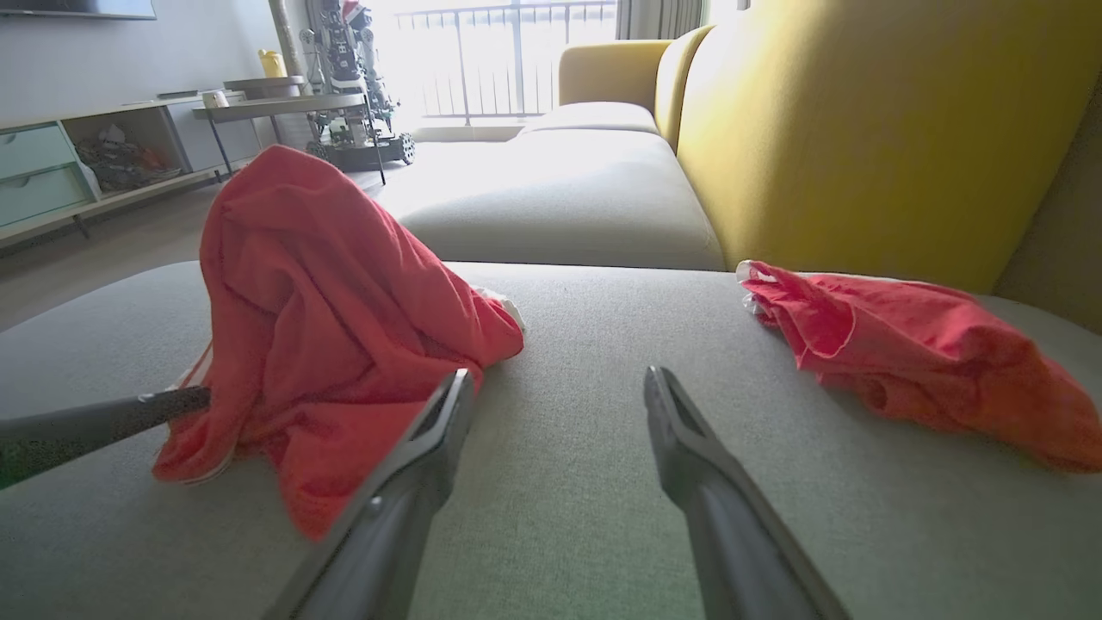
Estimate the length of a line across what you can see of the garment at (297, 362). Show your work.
True span ≈ 16.7 cm
Endpoints: (207, 476), (405, 228)
Span in the image = √((405 - 207)² + (476 - 228)²) = 317 px
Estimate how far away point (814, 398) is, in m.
0.262
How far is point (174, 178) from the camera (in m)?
2.095
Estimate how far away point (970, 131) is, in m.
0.433
